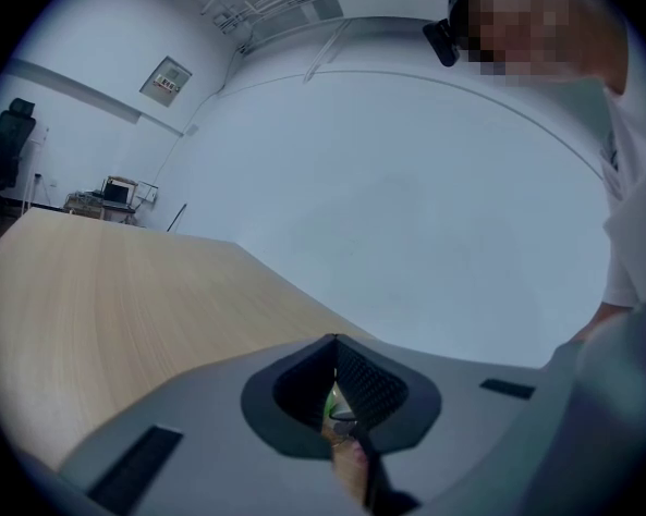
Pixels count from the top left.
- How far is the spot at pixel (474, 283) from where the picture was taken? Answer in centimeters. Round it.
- Around 49 cm.
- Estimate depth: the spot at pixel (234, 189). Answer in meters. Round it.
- Around 1.03 m.
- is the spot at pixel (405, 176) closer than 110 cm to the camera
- Yes.
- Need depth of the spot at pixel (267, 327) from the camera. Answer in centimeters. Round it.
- Around 40 cm.
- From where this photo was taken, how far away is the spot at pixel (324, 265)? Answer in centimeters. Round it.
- Around 73 cm.
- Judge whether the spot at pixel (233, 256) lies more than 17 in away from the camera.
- Yes.
